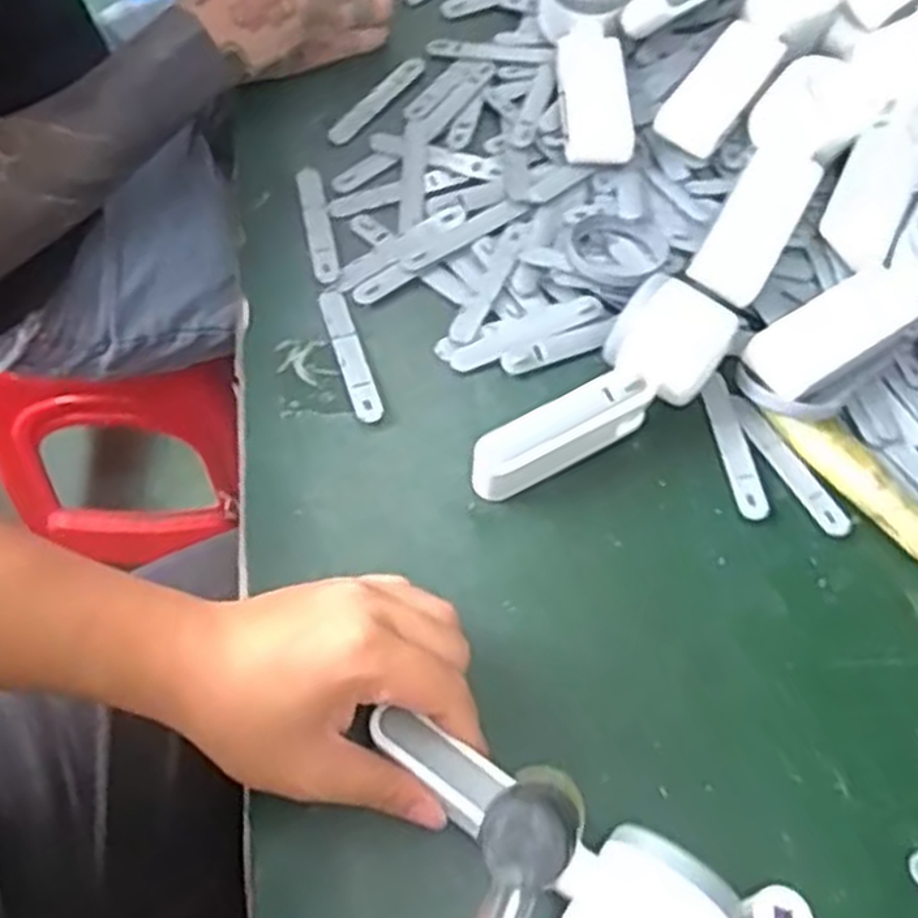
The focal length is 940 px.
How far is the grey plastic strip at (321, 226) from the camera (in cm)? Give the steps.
Edges: (305, 167), (329, 285)
True span ≈ 7.6 cm
Apparent span = sqrt((329 - 305)^2 + (285 - 167)^2) = 120 px
Distance = focal length * true span / apparent span = 940 * 7.6 / 120 = 59.5 cm
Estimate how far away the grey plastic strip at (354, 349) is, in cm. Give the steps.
Edges: (326, 290), (375, 424)
True span ≈ 8.3 cm
Apparent span = sqrt((375 - 326)^2 + (424 - 290)^2) = 143 px
Distance = focal length * true span / apparent span = 940 * 8.3 / 143 = 54.6 cm
